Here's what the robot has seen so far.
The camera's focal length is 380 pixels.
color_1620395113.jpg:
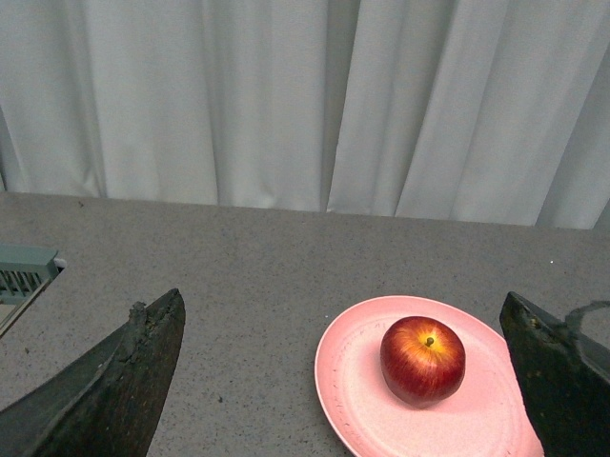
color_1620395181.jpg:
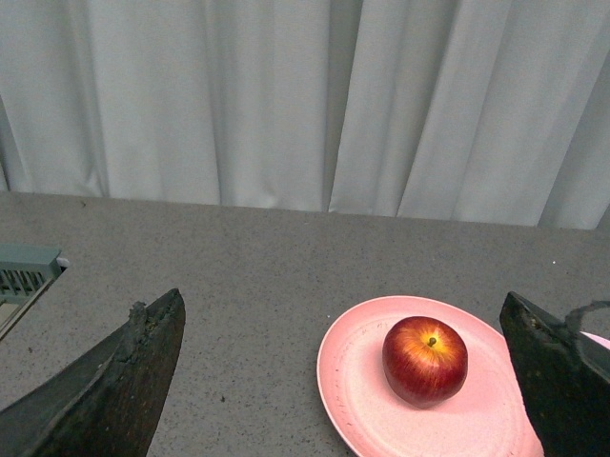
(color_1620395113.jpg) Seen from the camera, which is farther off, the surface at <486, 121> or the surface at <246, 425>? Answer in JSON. {"result": "surface at <486, 121>"}
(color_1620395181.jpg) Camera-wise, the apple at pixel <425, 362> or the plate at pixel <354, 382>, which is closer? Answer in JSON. {"result": "apple"}
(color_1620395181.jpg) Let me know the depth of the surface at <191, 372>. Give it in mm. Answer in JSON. {"result_mm": 400}
